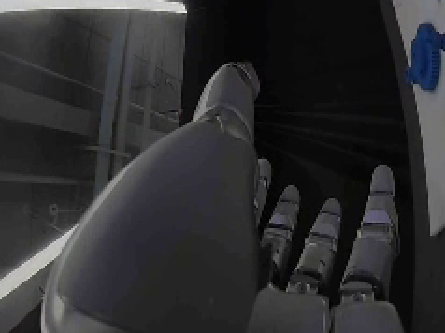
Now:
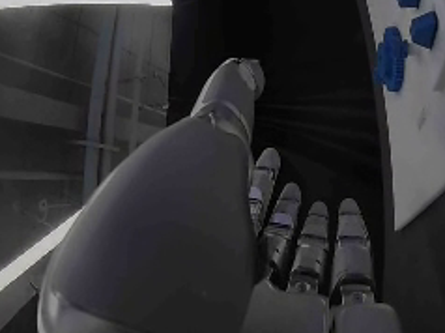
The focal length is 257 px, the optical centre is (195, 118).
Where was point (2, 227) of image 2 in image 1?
[12, 230]
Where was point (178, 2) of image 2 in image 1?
[192, 9]
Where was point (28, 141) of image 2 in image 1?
[40, 145]
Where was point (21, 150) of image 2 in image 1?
[32, 154]
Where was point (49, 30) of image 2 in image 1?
[62, 35]
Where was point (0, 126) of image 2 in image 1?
[12, 129]
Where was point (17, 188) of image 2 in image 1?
[28, 191]
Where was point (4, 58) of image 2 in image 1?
[17, 62]
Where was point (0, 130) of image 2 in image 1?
[12, 133]
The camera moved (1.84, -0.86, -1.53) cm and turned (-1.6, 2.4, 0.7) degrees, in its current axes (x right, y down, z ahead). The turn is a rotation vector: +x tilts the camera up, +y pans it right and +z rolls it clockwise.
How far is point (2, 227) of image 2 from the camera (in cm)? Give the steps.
Same point in image 1: (12, 230)
Lens distortion: too large to triangulate
Depth by eye ≈ 179.2 cm
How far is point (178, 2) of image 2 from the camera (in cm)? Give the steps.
Same point in image 1: (192, 9)
Lens distortion: too large to triangulate
Depth by eye ≈ 185.9 cm
